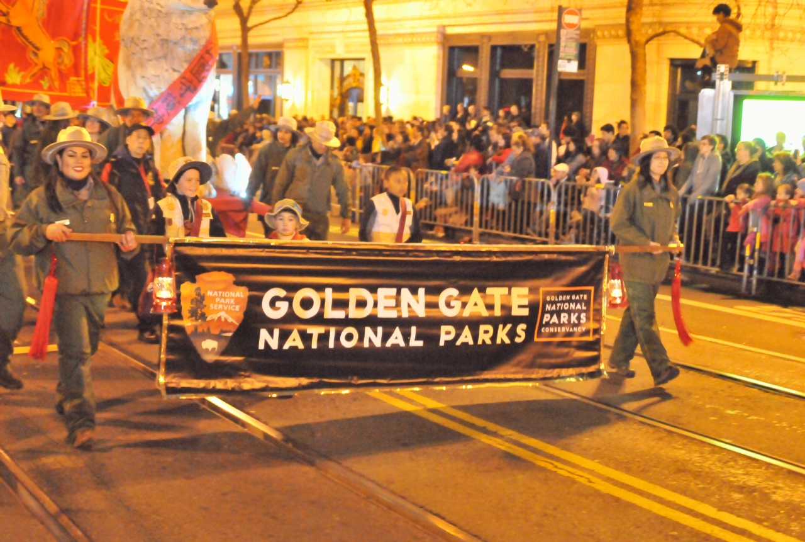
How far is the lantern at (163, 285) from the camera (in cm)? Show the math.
Endpoints: (165, 257), (165, 313)
True size ≈ 33.2 cm
Apparent size = 313 - 257 = 56 px
Focal length ≈ 1030 px
Depth = focal length · true size / apparent size = 1030 · 33.2 / 56 = 610.6 cm
